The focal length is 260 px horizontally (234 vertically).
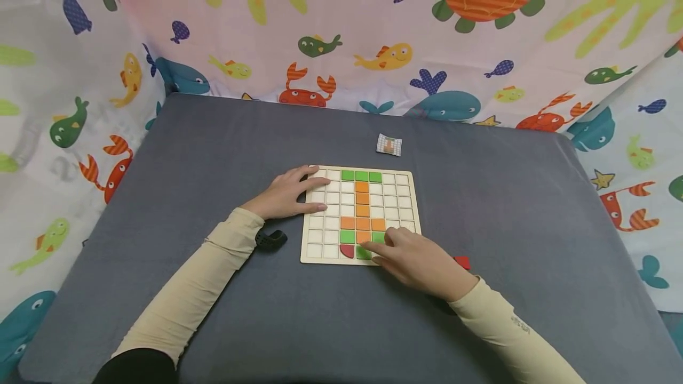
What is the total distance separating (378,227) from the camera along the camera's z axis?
0.485 meters

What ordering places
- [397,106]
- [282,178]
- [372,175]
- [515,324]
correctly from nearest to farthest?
[515,324]
[282,178]
[372,175]
[397,106]

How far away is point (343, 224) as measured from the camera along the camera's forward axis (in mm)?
480

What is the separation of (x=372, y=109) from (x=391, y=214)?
30.9cm

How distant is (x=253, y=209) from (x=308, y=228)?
0.111m

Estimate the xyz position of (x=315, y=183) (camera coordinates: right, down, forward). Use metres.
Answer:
(-0.047, -0.019, 0.500)

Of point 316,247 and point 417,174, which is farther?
point 417,174

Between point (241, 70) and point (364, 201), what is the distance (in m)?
0.405

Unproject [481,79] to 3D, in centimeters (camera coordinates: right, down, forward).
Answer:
(30.4, -26.9, 55.5)

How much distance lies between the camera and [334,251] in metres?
0.456

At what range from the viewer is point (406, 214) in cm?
50.6

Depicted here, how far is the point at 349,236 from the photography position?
46.9 centimetres

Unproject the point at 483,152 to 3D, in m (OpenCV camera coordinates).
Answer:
(0.339, -0.104, 0.612)

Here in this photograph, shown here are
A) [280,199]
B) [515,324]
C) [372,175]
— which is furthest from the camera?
[372,175]

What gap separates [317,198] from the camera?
1.652 feet

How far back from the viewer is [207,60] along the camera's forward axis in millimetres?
540

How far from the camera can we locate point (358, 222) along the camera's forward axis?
48.5 cm

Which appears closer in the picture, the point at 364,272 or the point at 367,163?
the point at 364,272

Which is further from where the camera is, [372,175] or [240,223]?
[372,175]

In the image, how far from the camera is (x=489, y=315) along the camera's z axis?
32.8cm

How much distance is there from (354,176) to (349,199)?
0.062 m

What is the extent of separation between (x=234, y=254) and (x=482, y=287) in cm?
34.6

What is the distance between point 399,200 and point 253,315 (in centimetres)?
34.0
